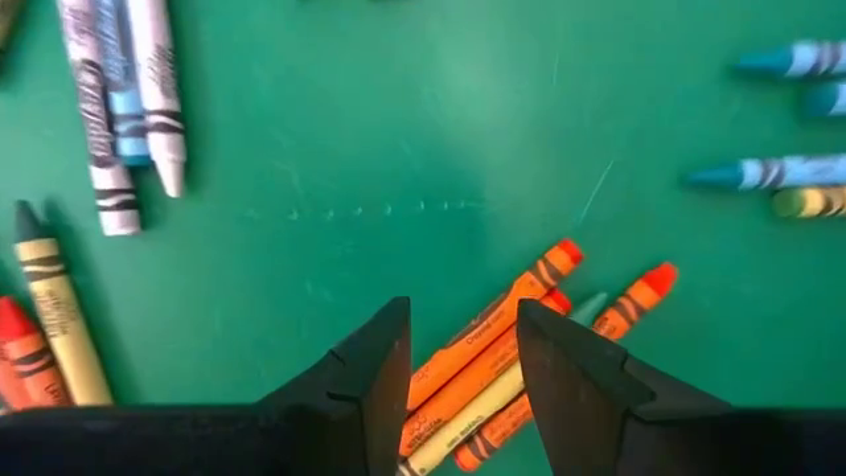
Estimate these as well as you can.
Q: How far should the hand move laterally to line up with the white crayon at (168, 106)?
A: left: 82 mm
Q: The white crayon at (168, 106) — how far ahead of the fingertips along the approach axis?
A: 26 mm
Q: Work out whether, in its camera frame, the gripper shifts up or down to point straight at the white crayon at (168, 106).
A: up
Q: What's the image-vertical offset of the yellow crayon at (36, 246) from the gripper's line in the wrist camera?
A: up: 12 mm
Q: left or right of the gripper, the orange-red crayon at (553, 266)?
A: right
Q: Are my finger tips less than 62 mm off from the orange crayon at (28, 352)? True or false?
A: false
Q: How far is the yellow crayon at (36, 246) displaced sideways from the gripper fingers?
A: left: 123 mm
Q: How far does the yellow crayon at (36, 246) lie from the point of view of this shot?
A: 122 mm
